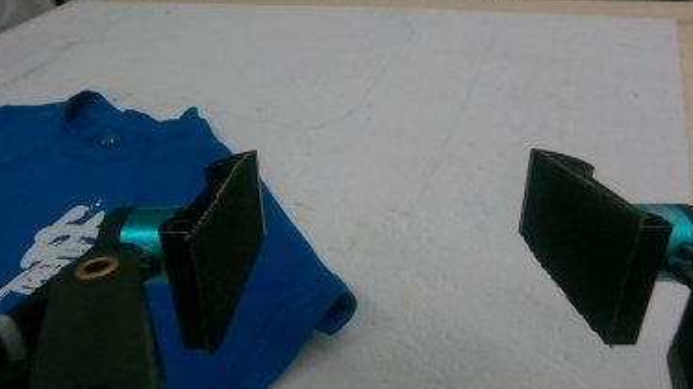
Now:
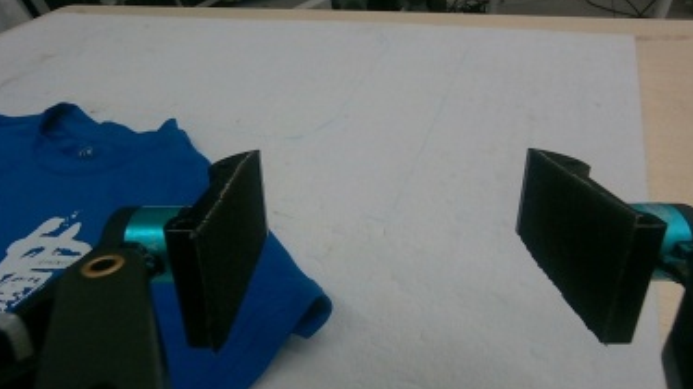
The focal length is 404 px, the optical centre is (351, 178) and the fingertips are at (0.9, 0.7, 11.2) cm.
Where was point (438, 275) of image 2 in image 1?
[465, 272]
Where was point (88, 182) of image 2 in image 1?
[111, 171]
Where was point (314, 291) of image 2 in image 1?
[338, 287]
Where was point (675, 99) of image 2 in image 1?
out of view
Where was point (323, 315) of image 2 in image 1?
[347, 312]
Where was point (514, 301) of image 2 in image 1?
[545, 301]
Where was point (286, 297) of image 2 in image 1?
[309, 292]
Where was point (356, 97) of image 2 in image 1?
[379, 85]
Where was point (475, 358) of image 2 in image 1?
[504, 360]
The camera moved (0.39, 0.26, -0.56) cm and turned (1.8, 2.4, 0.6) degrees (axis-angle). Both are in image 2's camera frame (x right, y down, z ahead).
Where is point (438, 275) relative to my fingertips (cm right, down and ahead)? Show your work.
Match in image 1: (465, 272)
Lens distortion: small
Corrected for the turn = (465, 272) rotated by (-1.8, -2.4, -0.6) degrees = (449, 283)
Parallax in x = 449 - 438 = 11 px
Pixels from centre = 449 - 351 = 98 px
Depth = (focal length * move right - pixels from centre * move ahead) / parallax = (404 * 0.39 - 98 * (-0.56)) / 11 = (157.56 - (-54.88)) / 11 = 212.44 / 11 = 19.3 cm
Right of the camera = (x - centre x) * depth / focal length = (438 - 351) * 19.3 / 404 = 4.2 cm
Down from the camera = (y - centre y) * depth / focal length = (275 - 178) * 19.3 / 404 = 4.6 cm
Offset = (right, down, depth) - fingertips = (4.2, 4.6, 19.3) - (0.9, 0.7, 11.2) = (3.3, 3.9, 8.1) cm
Between the fingers? no
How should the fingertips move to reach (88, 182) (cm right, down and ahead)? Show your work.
Match in image 1: (111, 171)
Lens distortion: small
Corrected for the turn = (111, 171) rotated by (-1.8, -2.4, -0.6) degrees = (87, 186)
Parallax in y = 186 - 182 = 4 px, too small to triangulate
Depth by eye: about 27.7 cm
Right of the camera: about -18.2 cm
Down from the camera: about 0.2 cm
Offset = (right, down, depth) - fingertips = (-18.2, 0.2, 27.7) - (0.9, 0.7, 11.2) = (-19.1, -0.5, 16.5) cm
Between the fingers? no
